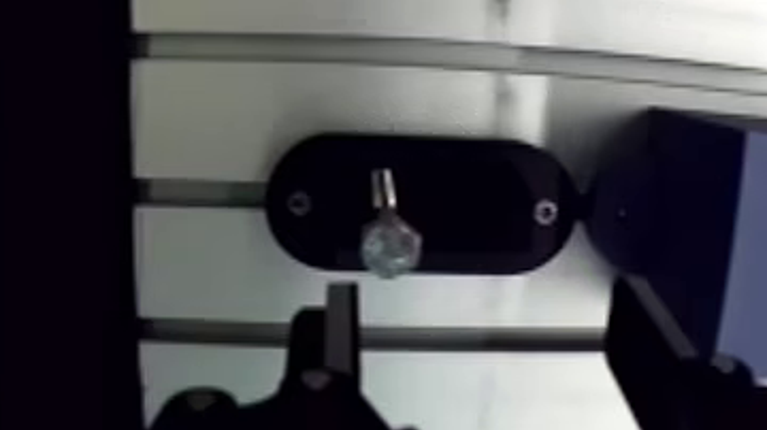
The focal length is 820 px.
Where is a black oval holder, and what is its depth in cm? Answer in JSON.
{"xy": [486, 194], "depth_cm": 26.6}
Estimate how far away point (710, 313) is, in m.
0.221
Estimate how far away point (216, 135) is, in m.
0.270
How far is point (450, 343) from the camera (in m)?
0.293
